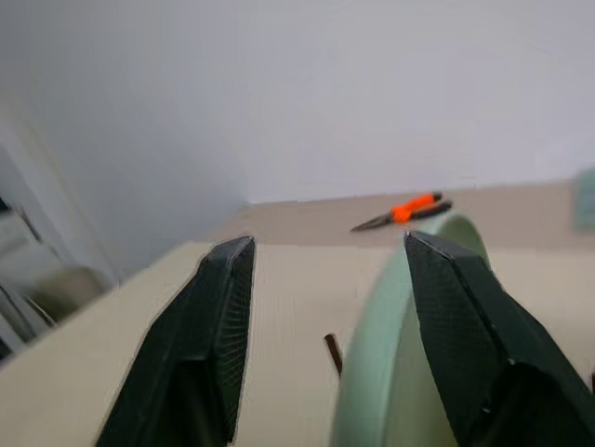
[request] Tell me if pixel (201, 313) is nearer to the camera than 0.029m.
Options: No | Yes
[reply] No
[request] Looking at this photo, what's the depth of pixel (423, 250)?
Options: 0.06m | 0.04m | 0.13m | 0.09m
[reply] 0.09m
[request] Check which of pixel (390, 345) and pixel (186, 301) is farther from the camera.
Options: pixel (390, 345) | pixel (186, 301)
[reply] pixel (390, 345)
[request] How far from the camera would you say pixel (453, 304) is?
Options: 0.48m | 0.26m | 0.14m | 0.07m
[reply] 0.07m
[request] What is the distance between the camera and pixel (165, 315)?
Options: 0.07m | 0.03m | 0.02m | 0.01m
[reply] 0.07m
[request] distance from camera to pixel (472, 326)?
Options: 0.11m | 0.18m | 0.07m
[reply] 0.07m
